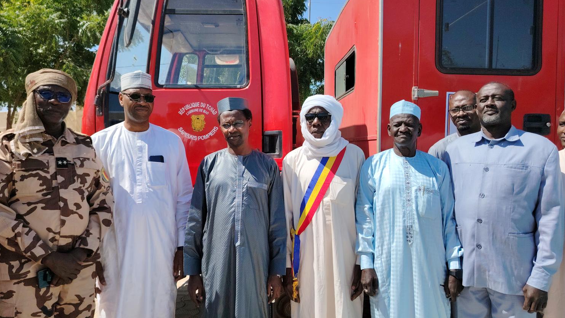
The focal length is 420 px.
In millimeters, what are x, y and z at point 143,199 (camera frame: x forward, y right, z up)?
(2354, -782, -229)

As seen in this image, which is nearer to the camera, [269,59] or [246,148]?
[246,148]

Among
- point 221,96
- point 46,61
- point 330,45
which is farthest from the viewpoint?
point 46,61

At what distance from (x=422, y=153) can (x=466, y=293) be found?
31.0 inches

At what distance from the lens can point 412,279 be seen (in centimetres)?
221

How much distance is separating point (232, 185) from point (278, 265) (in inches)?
19.9

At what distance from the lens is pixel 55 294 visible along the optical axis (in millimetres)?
2063

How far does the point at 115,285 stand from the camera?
7.76 feet

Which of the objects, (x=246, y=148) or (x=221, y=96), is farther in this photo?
(x=221, y=96)

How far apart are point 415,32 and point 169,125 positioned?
5.75ft

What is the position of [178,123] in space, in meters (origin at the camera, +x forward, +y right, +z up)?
(2.82, -0.70, 0.24)

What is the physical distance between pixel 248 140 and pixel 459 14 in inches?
63.3

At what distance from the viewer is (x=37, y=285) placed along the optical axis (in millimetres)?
2001

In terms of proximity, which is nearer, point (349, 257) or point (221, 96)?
point (349, 257)

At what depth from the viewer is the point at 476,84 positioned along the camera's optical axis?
2.70 meters

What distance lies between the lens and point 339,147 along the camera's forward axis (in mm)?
2426

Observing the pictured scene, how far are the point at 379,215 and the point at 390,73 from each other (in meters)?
0.98

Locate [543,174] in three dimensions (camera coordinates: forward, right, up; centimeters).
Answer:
(208, 132, -8)

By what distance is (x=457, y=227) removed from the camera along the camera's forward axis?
224 cm

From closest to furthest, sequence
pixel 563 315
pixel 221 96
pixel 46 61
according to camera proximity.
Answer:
pixel 563 315, pixel 221 96, pixel 46 61

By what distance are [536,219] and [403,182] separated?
2.24 ft

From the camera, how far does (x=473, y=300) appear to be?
86.3 inches

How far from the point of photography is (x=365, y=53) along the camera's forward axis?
119 inches
